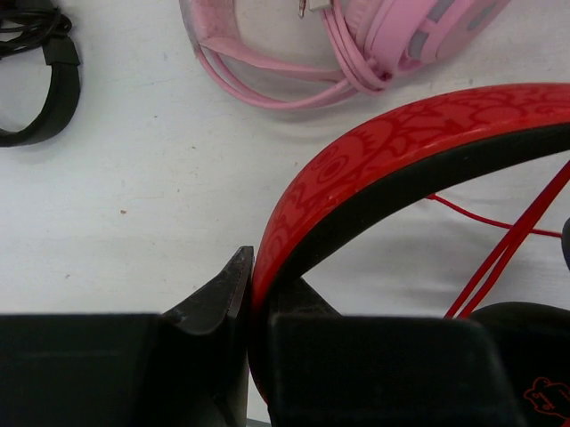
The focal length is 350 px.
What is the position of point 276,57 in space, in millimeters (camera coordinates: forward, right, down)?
(270, -1, -124)

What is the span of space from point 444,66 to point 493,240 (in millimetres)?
125

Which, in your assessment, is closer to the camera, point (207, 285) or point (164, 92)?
point (207, 285)

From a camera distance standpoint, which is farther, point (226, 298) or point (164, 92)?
point (164, 92)

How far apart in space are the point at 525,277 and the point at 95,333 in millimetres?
283

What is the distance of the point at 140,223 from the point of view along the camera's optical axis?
0.347 meters

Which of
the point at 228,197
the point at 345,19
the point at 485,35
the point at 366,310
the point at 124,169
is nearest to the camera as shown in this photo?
the point at 345,19

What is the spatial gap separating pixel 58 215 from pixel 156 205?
0.136 m

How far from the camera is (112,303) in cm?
38.0

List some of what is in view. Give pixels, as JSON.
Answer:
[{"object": "loose strand", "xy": [499, 258]}]

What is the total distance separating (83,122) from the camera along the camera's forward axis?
348mm

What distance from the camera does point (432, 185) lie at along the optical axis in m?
0.082

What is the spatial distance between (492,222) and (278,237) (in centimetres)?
21.2

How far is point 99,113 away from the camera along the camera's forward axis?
33.9 centimetres

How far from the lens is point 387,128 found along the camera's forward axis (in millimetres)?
82

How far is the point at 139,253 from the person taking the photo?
354 millimetres

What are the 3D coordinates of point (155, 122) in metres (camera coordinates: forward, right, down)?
(0.319, -0.113, -0.087)

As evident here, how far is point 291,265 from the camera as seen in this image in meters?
0.091
